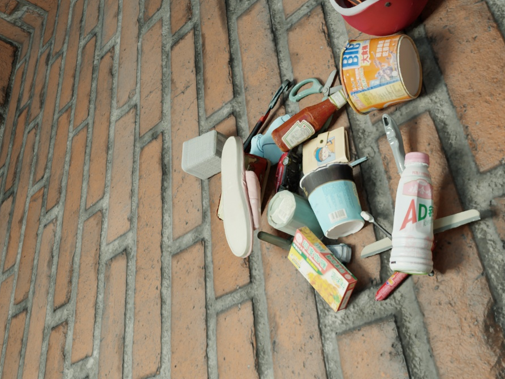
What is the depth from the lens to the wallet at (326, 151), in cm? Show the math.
Edges: (302, 157), (348, 143)
Real size across the view ≈ 10.4 cm
Size in pixels = sqrt((348 - 302)^2 + (157 - 143)^2) = 48 px
Focal length ≈ 520 px
Distance from the camera = focal length * real size / size in pixels = 520 * 10.4 / 48 = 112.7 cm
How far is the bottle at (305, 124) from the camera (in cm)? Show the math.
Edges: (276, 144), (345, 96)
Real size across the view ≈ 18.1 cm
Size in pixels = sqrt((345 - 276)^2 + (144 - 96)^2) = 84 px
Distance from the camera = focal length * real size / size in pixels = 520 * 18.1 / 84 = 112.0 cm
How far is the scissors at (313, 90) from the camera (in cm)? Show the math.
Edges: (336, 69), (319, 132)
Real size across the view ≈ 14.9 cm
Size in pixels = sqrt((336 - 319)^2 + (132 - 69)^2) = 65 px
Distance from the camera = focal length * real size / size in pixels = 520 * 14.9 / 65 = 119.2 cm
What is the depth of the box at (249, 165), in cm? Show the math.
Edges: (257, 155), (220, 219)
Real size across the view ≈ 17.0 cm
Size in pixels = sqrt((257 - 220)^2 + (219 - 155)^2) = 74 px
Distance from the camera = focal length * real size / size in pixels = 520 * 17.0 / 74 = 119.5 cm
